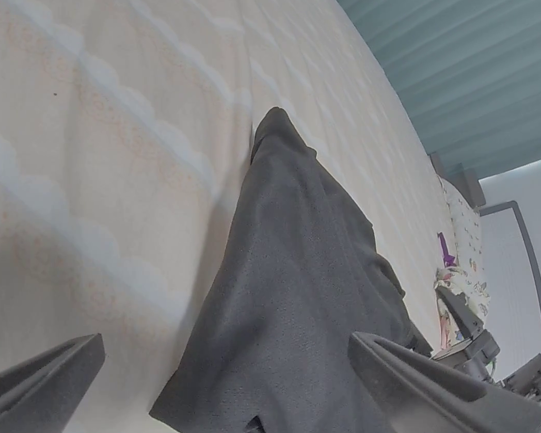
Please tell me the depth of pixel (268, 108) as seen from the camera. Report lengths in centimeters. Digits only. 23
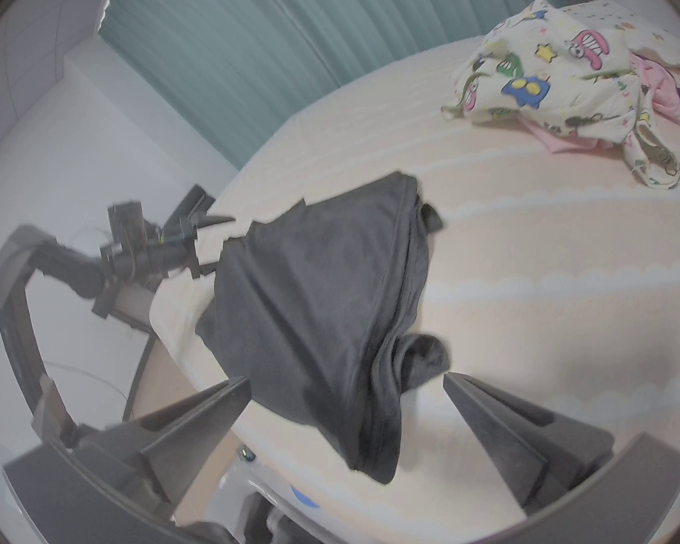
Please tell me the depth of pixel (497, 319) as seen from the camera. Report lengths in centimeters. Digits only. 12
